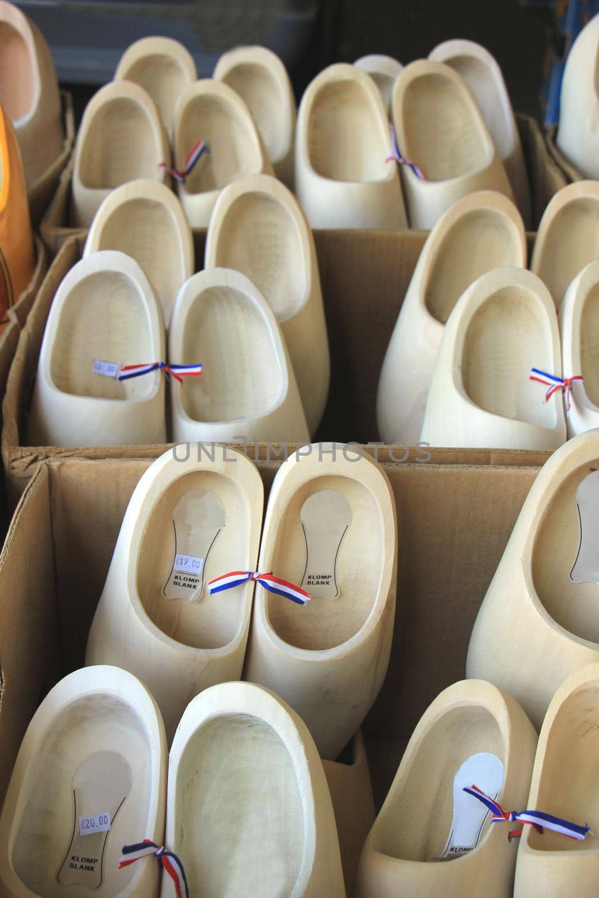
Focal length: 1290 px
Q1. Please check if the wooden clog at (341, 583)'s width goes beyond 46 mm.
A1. yes

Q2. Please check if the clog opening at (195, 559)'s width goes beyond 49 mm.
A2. yes

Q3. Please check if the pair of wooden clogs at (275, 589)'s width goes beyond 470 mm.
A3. no

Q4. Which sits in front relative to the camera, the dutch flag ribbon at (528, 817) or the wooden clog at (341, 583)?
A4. the dutch flag ribbon

